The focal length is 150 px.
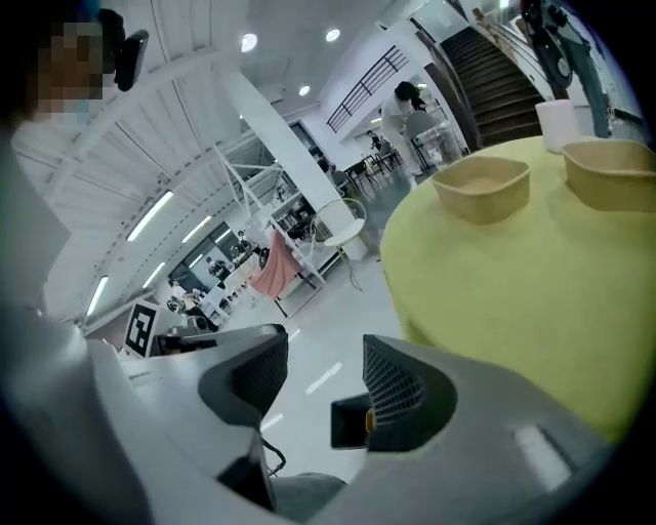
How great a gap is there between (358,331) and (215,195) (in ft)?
16.635

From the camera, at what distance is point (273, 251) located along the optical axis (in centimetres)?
166.2

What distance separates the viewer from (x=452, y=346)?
8.7 centimetres

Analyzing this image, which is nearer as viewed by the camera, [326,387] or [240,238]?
[326,387]

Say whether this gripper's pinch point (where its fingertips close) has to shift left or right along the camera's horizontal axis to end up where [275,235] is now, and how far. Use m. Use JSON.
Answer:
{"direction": "left", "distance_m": 0.544}

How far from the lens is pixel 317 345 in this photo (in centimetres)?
111.7

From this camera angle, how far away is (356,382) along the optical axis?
2.312ft

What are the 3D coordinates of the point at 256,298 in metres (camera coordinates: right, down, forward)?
(-1.486, 0.875, 3.195)

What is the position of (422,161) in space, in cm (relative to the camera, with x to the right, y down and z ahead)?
(146.1, -145.2, 184.9)

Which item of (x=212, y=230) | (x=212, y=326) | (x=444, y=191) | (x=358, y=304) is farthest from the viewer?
(x=212, y=230)

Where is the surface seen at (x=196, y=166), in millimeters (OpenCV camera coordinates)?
(-2336, -1691, 2091)

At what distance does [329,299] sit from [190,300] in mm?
3388

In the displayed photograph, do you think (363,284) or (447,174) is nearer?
(447,174)

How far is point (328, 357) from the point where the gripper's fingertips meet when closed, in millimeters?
1059

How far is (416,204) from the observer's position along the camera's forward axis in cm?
29.3

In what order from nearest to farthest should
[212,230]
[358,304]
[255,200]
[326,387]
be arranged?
1. [326,387]
2. [358,304]
3. [255,200]
4. [212,230]

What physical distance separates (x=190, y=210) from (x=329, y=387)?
5037 millimetres

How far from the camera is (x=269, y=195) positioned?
2.637 m

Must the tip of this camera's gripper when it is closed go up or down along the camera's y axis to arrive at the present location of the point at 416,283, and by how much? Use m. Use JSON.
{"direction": "up", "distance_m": 0.026}

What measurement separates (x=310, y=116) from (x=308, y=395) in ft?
29.146

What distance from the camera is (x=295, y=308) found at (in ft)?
5.921

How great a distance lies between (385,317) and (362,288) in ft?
1.353

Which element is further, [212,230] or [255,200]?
[212,230]

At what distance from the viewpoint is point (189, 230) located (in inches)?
149.98

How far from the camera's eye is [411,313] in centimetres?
13.3

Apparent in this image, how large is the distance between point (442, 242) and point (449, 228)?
3.2cm

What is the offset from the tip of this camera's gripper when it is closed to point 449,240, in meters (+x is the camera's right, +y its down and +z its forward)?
(0.166, -0.077, 0.058)
